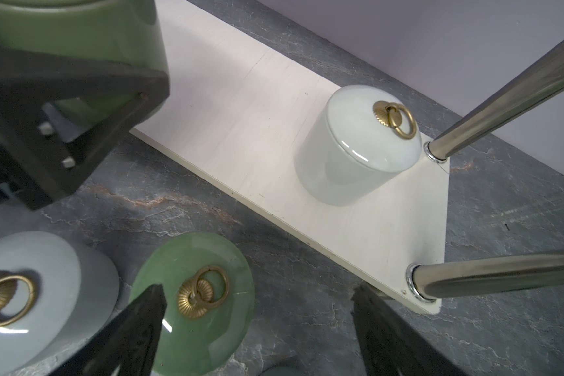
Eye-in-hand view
1. A scan reads the image's pixels row by row starting from the top. Which does it reach first, the white canister at (362, 143) or the green canister at (89, 21)?
the green canister
2. Seen from in front of a backlit sign showing this photo, does the white canister at (362, 143) appear to the left or right of the green canister at (89, 21)?
right
3. In a horizontally flipped print of this photo, which half, left or right, should you tell a friend to check for the green canister at (89, 21)?
right
4. First claim: the white canister at (362, 143) is not nearer the camera than the green canister at (89, 21). Second claim: the green canister at (89, 21) is not nearer the camera than the white canister at (362, 143). Which is accurate, the second claim or the first claim?
the first claim
5. Using the usual image convention with the origin at the top-left corner, which has a smaller row index: the white canister at (362, 143) or the teal cylinder at (198, 344)?
the white canister
